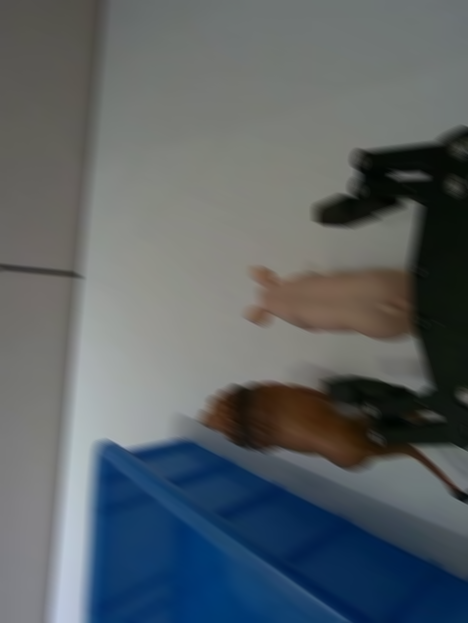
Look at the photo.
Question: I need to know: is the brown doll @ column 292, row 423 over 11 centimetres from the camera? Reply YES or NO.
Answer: YES

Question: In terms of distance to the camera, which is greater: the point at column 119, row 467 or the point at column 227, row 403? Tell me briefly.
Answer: Farther: the point at column 119, row 467

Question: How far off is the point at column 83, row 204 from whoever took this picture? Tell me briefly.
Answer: That's 48.8 centimetres.

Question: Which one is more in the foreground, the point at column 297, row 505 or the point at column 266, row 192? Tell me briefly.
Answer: Looks like the point at column 297, row 505.

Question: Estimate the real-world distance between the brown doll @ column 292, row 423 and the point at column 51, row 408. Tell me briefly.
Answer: About 41.7 centimetres apart.

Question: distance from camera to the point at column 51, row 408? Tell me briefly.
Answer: Maybe 49.3 centimetres.

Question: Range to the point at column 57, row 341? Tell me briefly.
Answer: It's 48.8 centimetres away.

